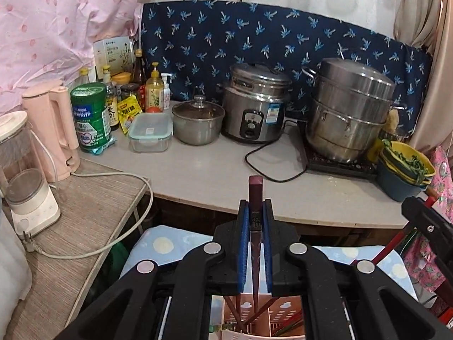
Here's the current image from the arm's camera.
Operator: Find the true width of the small lidded pot at <198, 121>. Give it in inches.
Robot: 6.9 in
Operator: What's the length of the vector from the dark maroon chopstick at <255, 202> to the counter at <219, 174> in inches?
Robot: 20.7 in
Operator: Which object, the dark maroon chopstick or the rice cooker, has more distance to the camera?
Robot: the rice cooker
Operator: which is nearer, the steamer pot at <351, 110> or the light blue patterned cloth
Robot: the light blue patterned cloth
